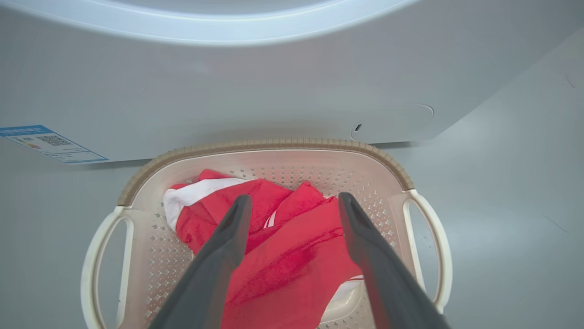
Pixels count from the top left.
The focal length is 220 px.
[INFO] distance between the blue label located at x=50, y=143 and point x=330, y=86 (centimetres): 32.6
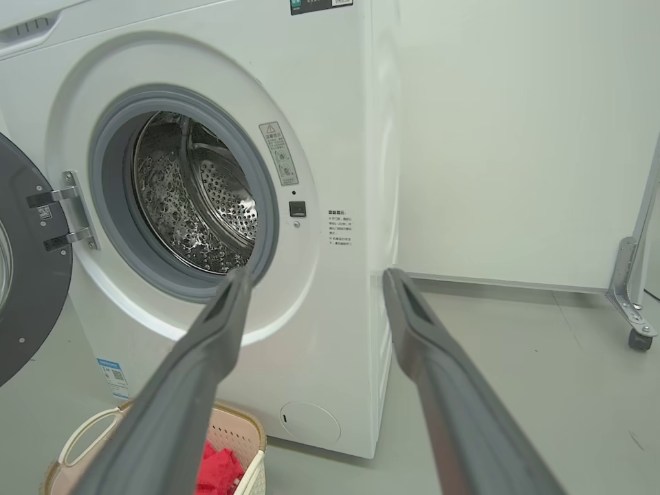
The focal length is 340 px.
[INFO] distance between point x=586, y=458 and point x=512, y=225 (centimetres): 55.1
